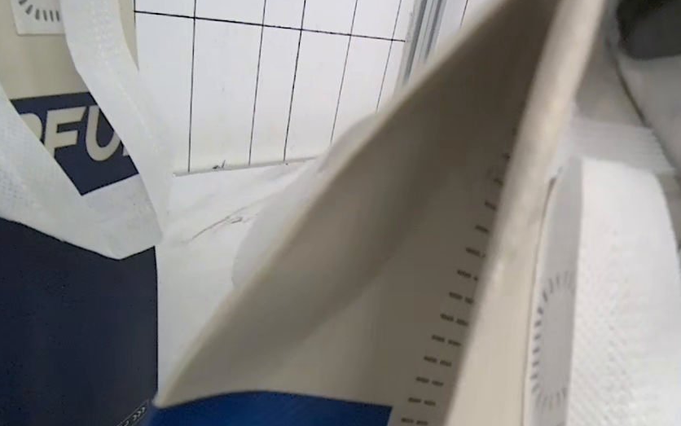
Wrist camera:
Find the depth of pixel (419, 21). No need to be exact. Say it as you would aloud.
Thirty-one inches.
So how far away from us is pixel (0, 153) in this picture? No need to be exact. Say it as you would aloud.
Seven inches.
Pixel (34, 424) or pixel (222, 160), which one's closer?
Pixel (34, 424).
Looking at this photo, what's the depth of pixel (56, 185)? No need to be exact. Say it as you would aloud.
Eight inches.
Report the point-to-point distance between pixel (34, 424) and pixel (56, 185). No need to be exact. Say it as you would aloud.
Four inches.
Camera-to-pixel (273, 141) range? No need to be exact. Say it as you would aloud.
Twenty-nine inches.
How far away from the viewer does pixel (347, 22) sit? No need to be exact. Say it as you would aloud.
Twenty-nine inches.
